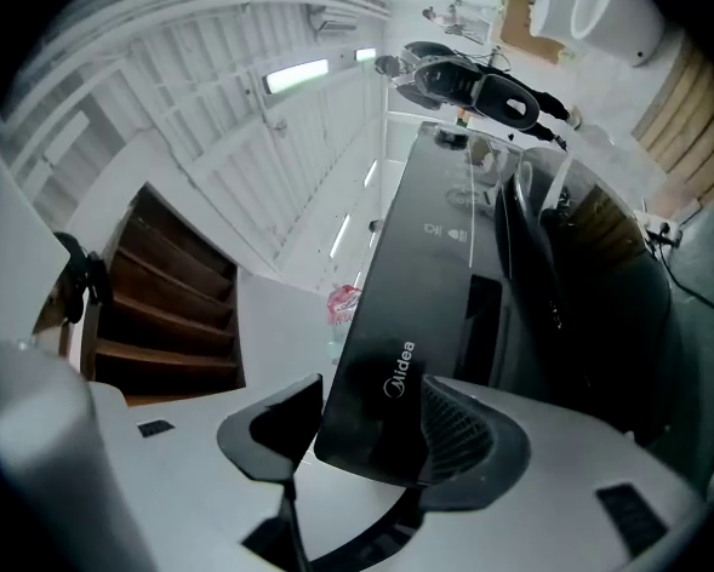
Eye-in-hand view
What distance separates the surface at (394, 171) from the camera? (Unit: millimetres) 5655 millimetres
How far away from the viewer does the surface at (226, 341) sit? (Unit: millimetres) 1480 millimetres
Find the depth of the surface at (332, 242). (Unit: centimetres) 451.1 centimetres
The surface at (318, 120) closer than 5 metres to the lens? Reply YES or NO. YES
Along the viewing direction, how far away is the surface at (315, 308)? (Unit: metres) 1.822 metres
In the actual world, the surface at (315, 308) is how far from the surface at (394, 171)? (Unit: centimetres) 593.3 centimetres
